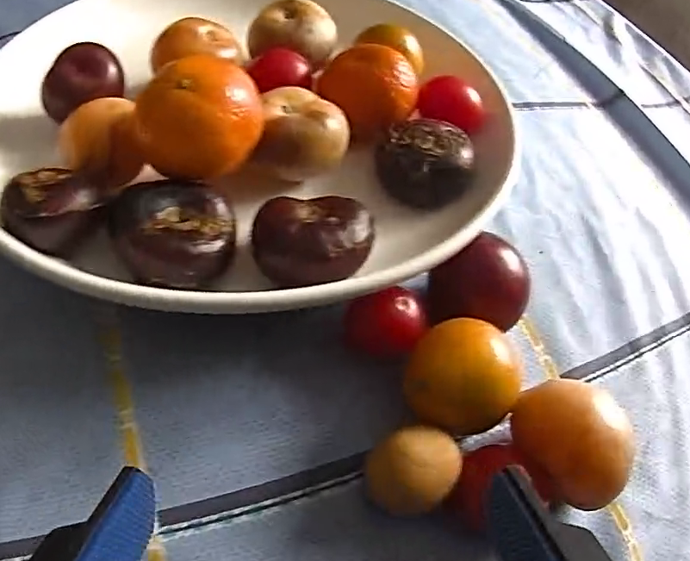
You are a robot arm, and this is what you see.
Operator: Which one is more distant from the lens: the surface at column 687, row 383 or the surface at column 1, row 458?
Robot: the surface at column 687, row 383
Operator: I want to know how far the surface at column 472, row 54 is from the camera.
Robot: 261 mm
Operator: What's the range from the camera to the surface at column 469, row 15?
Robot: 382 mm
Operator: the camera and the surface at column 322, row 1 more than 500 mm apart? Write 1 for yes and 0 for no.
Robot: 0
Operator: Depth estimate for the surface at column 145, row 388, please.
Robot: 166 mm
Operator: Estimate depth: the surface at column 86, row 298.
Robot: 181 mm
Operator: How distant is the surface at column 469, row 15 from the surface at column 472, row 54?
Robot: 155 mm
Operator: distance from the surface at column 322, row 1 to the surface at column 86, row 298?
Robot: 229 mm
